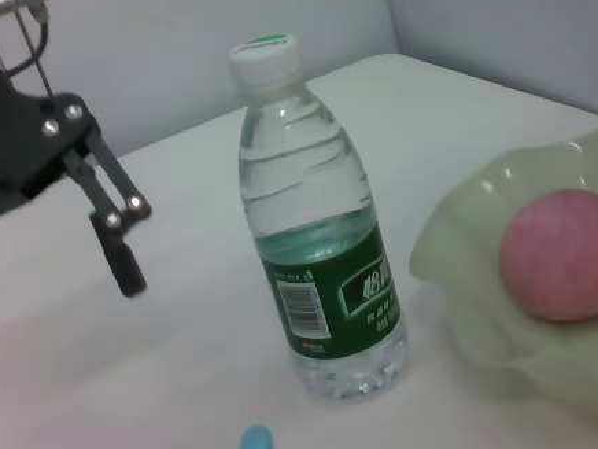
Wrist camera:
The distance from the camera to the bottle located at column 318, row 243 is 37.5 cm.
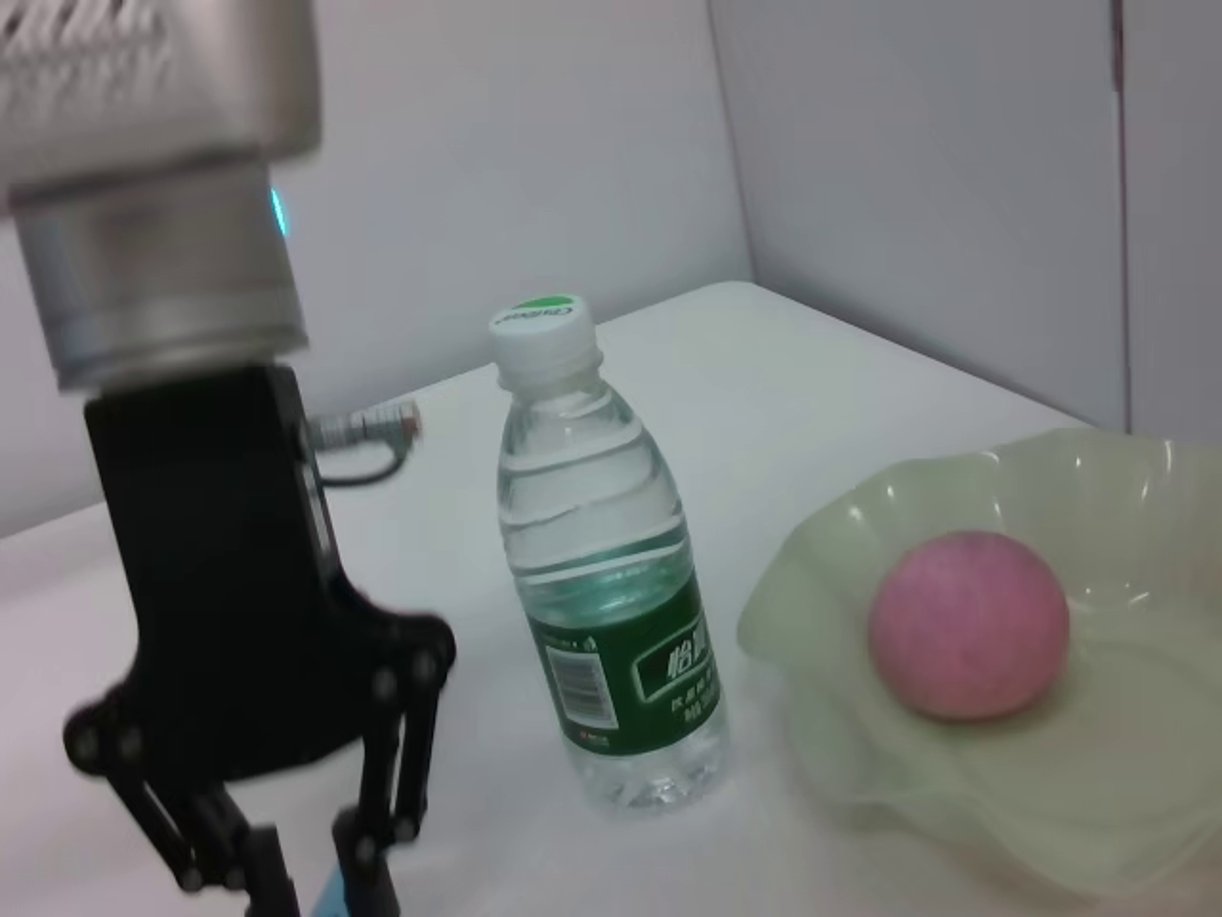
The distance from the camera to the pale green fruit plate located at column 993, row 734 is 40.1 cm.
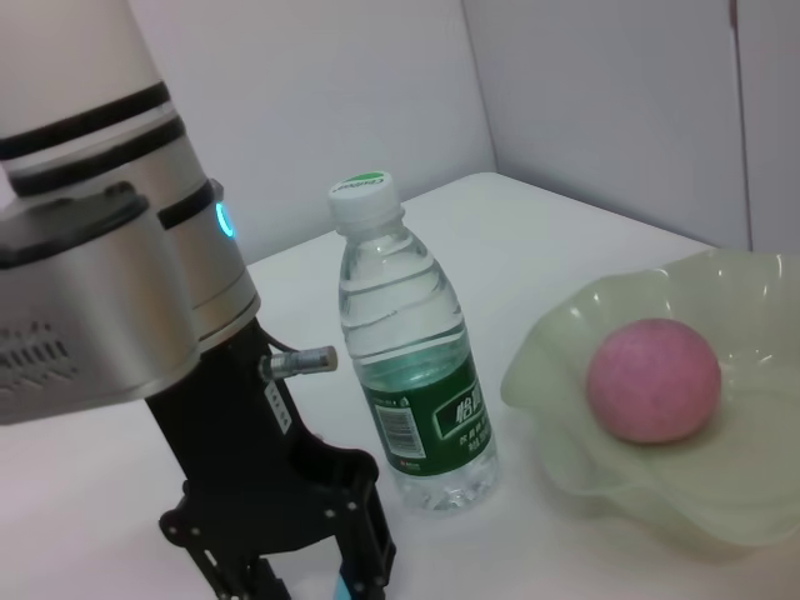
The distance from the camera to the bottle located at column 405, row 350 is 35.7 cm.
